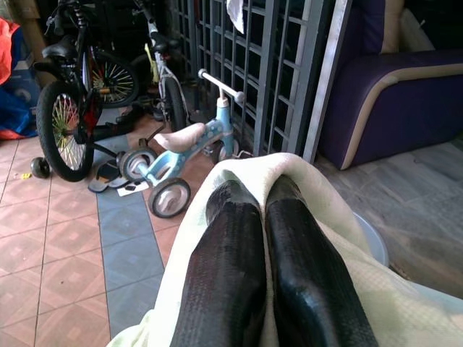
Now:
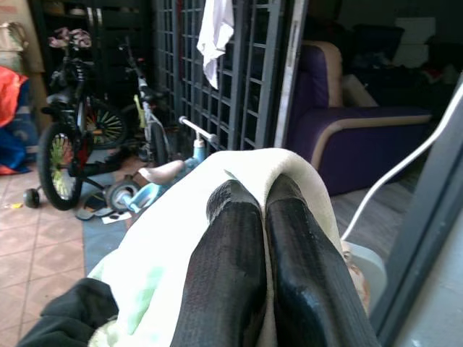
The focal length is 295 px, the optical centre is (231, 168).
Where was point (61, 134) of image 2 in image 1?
[64, 95]
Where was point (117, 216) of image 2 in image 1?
[133, 187]
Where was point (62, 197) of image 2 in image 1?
[71, 167]
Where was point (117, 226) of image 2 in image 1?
[134, 199]
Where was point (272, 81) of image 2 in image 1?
[321, 20]
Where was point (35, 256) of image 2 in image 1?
[47, 235]
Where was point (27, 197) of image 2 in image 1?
[35, 167]
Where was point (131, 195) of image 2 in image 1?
[147, 164]
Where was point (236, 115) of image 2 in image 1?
[268, 67]
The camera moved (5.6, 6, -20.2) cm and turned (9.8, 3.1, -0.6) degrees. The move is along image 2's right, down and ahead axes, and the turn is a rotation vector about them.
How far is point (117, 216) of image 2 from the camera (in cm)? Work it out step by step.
Match in image 1: (133, 187)
Lens distortion: small
With the camera's turn undone = (133, 187) rotated by (-9.8, -3.1, 0.6) degrees = (112, 238)
Disparity in y = 238 - 216 = 22 px
Pixels from centre = 238 - 168 = 70 px
Depth = (focal length * move down - pixels from centre * move ahead) / disparity = (295 * 6 - 70 * (-20.2)) / 22 = (1770 - (-1414)) / 22 = 3184 / 22 = 144.7 cm
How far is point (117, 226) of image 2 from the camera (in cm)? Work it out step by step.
Match in image 1: (134, 199)
Lens distortion: small
With the camera's turn undone = (134, 199) rotated by (-9.8, -3.1, 0.6) degrees = (112, 251)
Disparity in y = 251 - 226 = 25 px
Pixels from centre = 251 - 168 = 83 px
Depth = (focal length * move down - pixels from centre * move ahead) / disparity = (295 * 6 - 83 * (-20.2)) / 25 = (1770 - (-1676.6)) / 25 = 3446.6 / 25 = 137.9 cm
